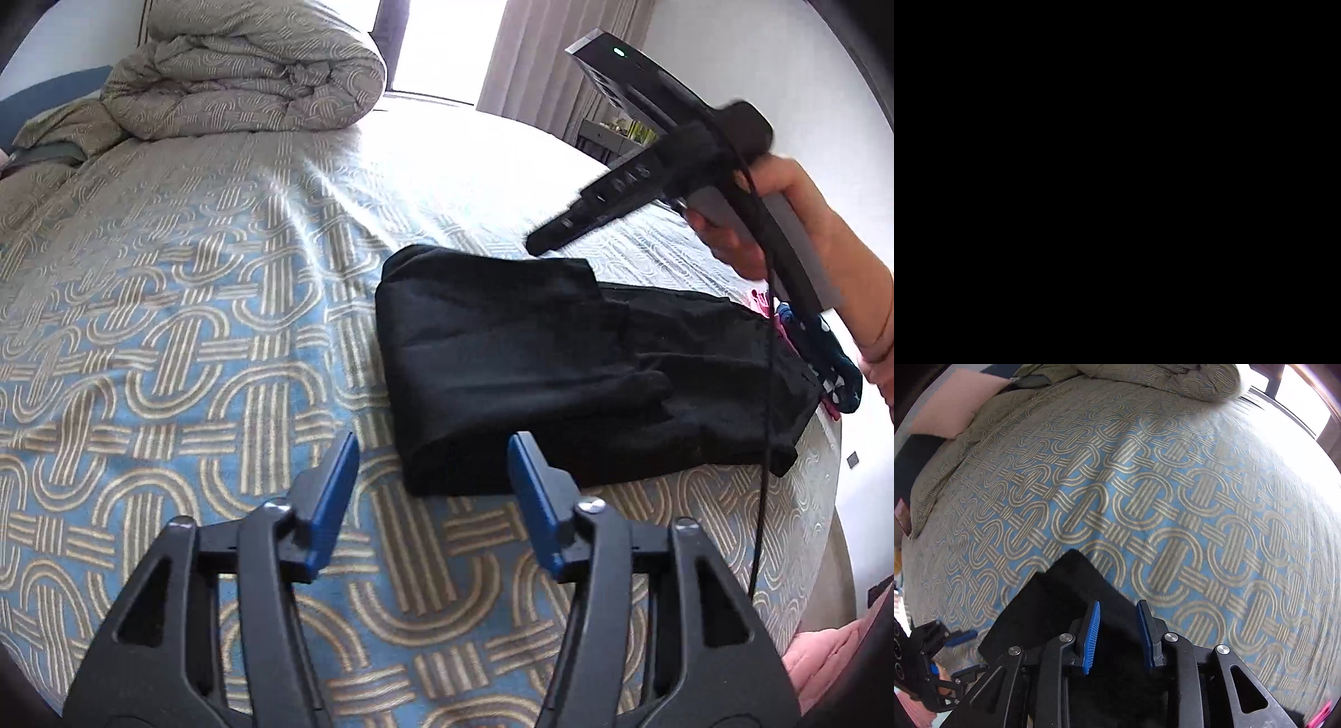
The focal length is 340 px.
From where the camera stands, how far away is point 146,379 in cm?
14.9

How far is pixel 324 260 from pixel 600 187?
0.672ft

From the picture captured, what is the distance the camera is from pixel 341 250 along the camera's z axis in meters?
0.27

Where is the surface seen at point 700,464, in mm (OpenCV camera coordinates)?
(191, 74, 180)

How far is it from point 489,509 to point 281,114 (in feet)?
2.35

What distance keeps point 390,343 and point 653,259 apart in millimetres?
470

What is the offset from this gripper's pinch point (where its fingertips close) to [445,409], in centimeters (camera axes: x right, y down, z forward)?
(0.6, -1.5, 0.7)

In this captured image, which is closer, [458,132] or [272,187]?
[272,187]

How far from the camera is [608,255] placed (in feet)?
1.29

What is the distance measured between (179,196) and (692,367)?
0.53m

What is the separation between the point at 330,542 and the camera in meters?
0.08

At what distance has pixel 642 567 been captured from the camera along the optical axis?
63mm

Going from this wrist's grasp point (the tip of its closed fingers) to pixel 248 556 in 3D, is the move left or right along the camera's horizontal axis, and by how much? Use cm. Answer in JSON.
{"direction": "left", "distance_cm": 3.9}

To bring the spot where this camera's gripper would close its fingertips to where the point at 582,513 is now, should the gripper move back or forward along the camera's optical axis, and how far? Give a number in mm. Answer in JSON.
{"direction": "back", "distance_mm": 57}

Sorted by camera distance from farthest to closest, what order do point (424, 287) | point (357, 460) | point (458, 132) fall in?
1. point (458, 132)
2. point (424, 287)
3. point (357, 460)

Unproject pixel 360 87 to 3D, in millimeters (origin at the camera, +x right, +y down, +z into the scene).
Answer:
(-134, -514, 496)

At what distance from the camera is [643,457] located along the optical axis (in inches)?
6.37

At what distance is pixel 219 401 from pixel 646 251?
573mm

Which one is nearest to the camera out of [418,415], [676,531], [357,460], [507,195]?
[676,531]

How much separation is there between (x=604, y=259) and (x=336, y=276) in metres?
0.33

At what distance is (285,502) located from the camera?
0.08 metres

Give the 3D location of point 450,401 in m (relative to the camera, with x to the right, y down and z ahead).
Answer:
(0.008, 0.018, 0.140)

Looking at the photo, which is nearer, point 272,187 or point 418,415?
point 418,415

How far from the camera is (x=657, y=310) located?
25.2 centimetres

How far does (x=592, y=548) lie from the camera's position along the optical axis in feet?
0.20

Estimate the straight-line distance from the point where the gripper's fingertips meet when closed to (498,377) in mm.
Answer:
48

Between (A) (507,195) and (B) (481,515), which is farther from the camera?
(A) (507,195)
